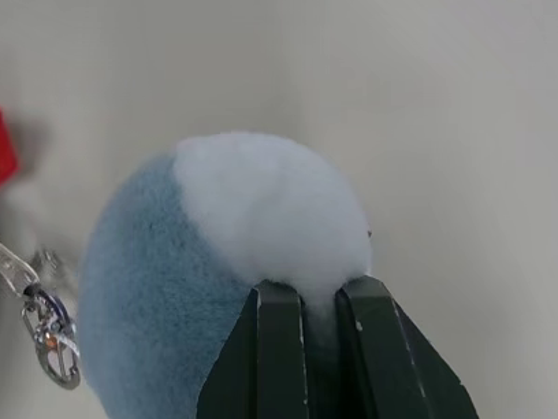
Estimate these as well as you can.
Operator: Find the depth of the small grey-blue plush at <214, 301>.
Robot: 93 mm
Operator: Which is the more faraway one, the spot at pixel <149, 405> or the spot at pixel <260, 407>?
Robot: The spot at pixel <149, 405>
Operator: Which is closer to the camera if you compare the spot at pixel <307, 175> and the spot at pixel <64, 151>?
Robot: The spot at pixel <307, 175>
Operator: Work out how far the spot at pixel <395, 311> is from the camera's viewpoint.
Robot: 80 mm
Operator: How far are the spot at pixel <149, 405> and the small grey-blue plush at <214, 301> from each other?
Robot: 24 mm
Operator: Checking: how far is the spot at pixel <279, 284> from my camera right now?
Robot: 90 mm
Operator: In three-dimensional space, how far apart are the spot at pixel <307, 175> and the spot at pixel <260, 407>?
Robot: 48 mm
Operator: How far is the spot at pixel <108, 364> from where the picture was taken?
Robot: 102 mm
